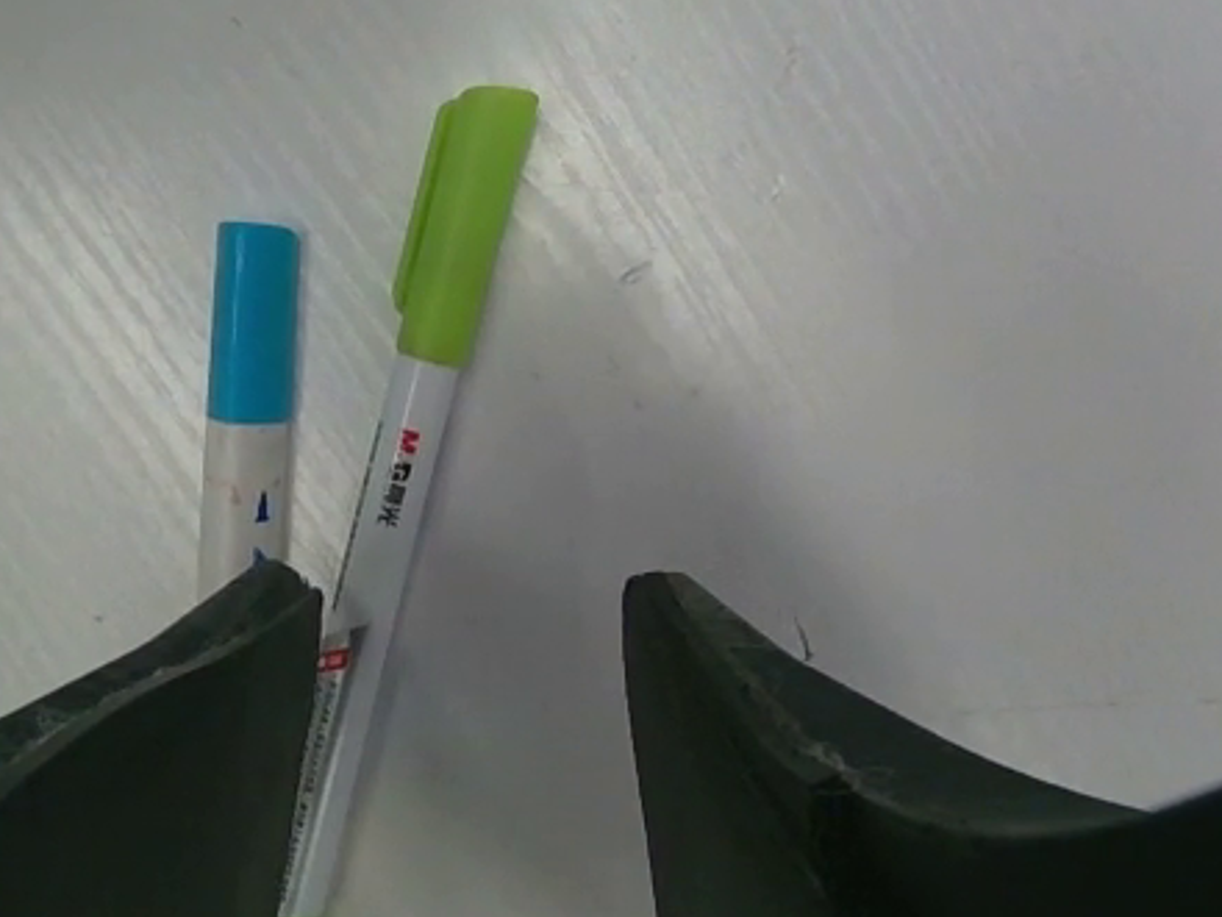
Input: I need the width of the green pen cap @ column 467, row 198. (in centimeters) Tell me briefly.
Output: Approximately 1.5 cm.
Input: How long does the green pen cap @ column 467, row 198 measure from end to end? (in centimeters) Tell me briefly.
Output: Approximately 4.1 cm.
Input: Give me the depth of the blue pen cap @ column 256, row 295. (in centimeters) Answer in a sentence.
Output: I'd estimate 16.5 cm.
